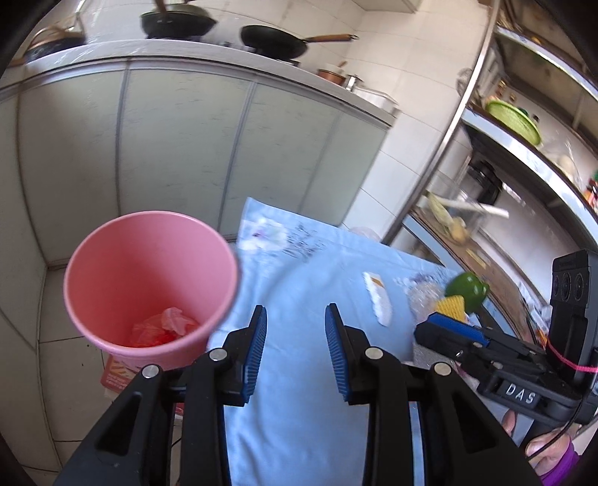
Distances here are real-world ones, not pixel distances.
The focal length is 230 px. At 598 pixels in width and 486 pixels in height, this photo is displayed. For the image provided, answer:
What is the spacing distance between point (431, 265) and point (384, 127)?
33.95 inches

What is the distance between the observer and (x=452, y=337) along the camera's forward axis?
4.76 inches

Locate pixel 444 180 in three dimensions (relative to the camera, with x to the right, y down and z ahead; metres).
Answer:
(0.437, -0.220, 0.561)

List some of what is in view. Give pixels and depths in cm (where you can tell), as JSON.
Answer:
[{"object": "white tiled wall", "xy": [404, 75], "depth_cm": 84.7}, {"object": "steel shelving rack", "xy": [523, 142]}, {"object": "floor", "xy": [56, 336]}, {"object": "green dish", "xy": [514, 119]}]

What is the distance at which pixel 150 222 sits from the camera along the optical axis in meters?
0.298

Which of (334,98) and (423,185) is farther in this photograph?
(334,98)

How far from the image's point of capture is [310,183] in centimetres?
101.7

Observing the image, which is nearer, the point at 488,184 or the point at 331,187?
the point at 488,184

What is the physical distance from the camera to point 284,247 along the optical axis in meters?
0.345

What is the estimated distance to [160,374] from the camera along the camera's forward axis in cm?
6.2

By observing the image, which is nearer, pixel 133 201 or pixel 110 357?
pixel 110 357

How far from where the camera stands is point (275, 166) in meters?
0.850

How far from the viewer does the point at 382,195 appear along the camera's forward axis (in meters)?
1.145

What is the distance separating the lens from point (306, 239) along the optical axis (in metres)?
0.378

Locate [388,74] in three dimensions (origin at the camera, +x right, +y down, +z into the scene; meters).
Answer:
(0.504, -0.984, 0.909)

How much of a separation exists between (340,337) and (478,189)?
870 millimetres

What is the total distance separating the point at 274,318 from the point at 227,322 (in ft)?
0.184

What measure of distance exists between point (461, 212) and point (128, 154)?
3.477 feet
